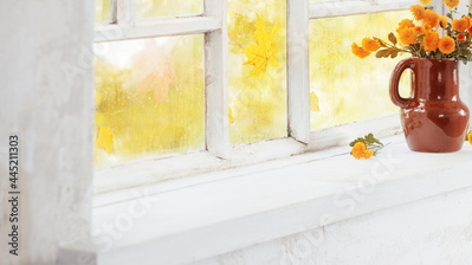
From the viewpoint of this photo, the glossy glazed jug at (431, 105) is 239 cm away.
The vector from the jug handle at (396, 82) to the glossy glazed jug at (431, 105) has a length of 8 cm.
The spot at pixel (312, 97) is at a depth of 242 cm.
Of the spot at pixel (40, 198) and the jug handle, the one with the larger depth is the jug handle.
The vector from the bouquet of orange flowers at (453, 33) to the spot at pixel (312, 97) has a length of 30 cm.
